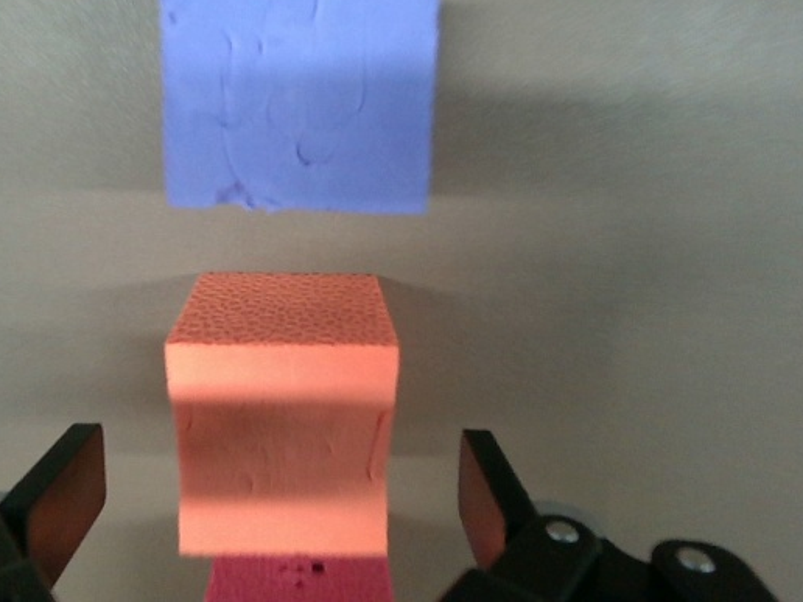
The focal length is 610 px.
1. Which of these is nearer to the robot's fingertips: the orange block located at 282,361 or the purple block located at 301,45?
orange block
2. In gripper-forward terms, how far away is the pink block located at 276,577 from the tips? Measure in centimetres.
2.9
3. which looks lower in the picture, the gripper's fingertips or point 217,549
point 217,549
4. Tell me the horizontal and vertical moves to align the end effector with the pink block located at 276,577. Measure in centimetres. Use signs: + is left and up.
[0.4, -5.4]
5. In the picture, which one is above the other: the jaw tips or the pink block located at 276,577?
the jaw tips
